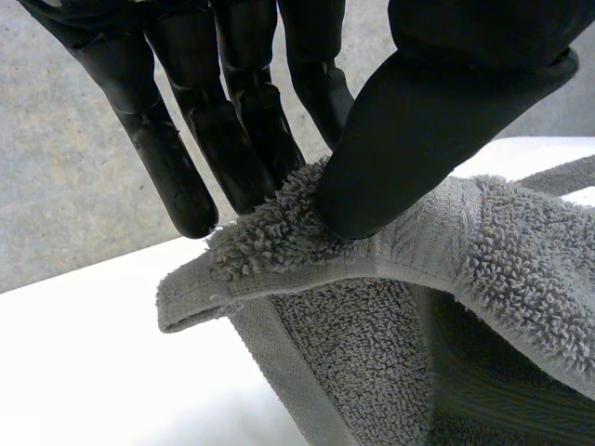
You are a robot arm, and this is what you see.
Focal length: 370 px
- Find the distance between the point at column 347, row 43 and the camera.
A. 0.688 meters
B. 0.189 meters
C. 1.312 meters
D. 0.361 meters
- A. 0.688 meters
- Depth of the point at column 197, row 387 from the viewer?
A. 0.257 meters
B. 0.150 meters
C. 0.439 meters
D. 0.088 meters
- A. 0.257 meters
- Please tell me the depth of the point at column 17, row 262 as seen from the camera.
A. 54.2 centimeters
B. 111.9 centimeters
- A. 54.2 centimeters
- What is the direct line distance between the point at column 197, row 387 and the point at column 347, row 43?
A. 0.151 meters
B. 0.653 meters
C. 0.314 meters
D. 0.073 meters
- B. 0.653 meters
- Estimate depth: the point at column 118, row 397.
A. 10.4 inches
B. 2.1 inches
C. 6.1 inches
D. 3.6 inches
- A. 10.4 inches
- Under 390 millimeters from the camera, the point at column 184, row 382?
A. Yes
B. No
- A. Yes
